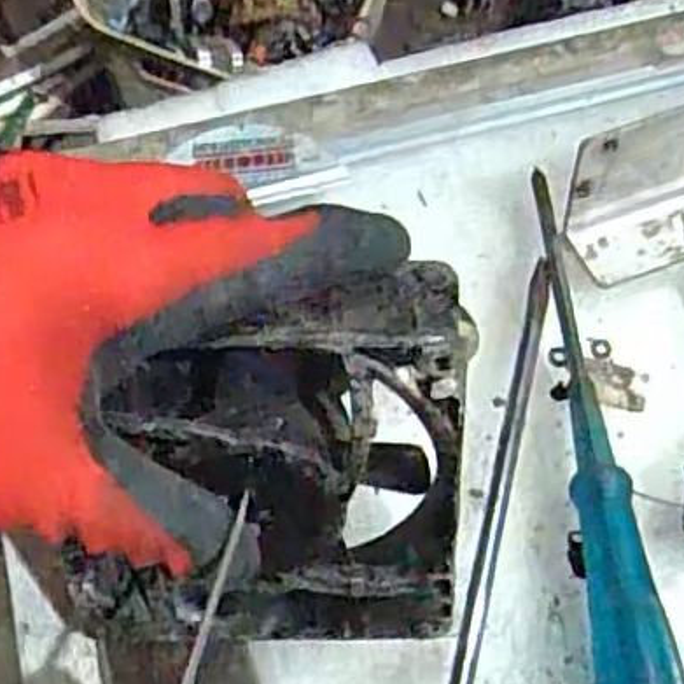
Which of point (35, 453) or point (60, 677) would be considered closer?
point (35, 453)

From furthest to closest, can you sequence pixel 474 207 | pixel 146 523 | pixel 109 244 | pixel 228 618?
1. pixel 474 207
2. pixel 228 618
3. pixel 146 523
4. pixel 109 244

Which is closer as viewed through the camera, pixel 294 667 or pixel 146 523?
pixel 146 523

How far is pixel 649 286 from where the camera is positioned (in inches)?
15.76

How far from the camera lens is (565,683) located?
1.032 ft

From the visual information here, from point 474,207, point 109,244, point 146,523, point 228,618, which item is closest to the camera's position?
point 109,244

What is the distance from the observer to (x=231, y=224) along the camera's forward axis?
24.4 cm

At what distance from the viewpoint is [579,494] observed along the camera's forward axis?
0.338 meters

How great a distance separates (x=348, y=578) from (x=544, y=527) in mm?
85

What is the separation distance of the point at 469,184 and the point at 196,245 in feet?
0.760

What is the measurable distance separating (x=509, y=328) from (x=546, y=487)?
69mm

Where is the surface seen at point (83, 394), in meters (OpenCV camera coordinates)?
(-0.061, 0.013, 0.234)

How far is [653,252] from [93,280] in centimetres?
26.0

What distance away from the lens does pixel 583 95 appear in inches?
18.14

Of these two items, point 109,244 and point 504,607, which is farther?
point 504,607

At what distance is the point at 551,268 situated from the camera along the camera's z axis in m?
0.403

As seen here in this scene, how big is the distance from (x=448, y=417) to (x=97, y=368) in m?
0.089

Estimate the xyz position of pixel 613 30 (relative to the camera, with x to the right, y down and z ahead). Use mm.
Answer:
(130, -148, 481)

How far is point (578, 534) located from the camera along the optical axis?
1.116ft

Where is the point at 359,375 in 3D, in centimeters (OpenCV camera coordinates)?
(0.5, 0.9, 24.8)

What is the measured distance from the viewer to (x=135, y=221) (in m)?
0.234

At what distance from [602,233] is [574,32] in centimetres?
12.8

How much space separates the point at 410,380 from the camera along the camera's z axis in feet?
0.819
